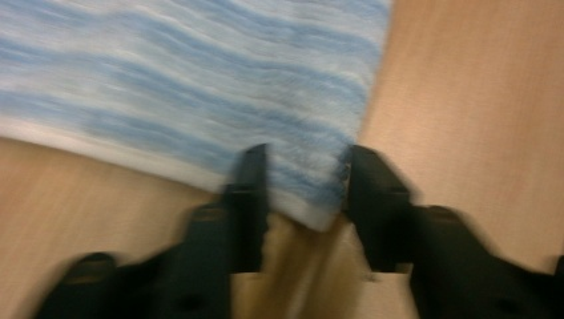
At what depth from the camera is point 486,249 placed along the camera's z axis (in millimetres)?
58

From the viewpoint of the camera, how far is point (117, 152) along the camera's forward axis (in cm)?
10.3

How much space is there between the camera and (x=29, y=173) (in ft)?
0.33

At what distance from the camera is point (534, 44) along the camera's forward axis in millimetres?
129

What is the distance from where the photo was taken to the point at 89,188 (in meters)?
0.10

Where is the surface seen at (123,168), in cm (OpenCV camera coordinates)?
(-5.8, 0.3, 10.4)

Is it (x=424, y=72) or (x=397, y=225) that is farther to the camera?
(x=424, y=72)

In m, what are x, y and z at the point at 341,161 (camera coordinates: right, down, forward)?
(0.020, 0.001, 0.097)

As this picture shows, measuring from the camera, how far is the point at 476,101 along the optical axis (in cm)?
12.4

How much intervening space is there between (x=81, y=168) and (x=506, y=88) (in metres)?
0.17

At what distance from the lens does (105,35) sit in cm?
12.4

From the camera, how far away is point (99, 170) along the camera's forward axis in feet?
0.34

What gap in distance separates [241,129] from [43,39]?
0.08 meters

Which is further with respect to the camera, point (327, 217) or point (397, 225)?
point (327, 217)

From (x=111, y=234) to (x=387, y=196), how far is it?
3.80 inches

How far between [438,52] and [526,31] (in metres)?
0.04

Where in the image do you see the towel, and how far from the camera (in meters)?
[198,80], 0.107 meters

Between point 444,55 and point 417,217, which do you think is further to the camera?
point 444,55
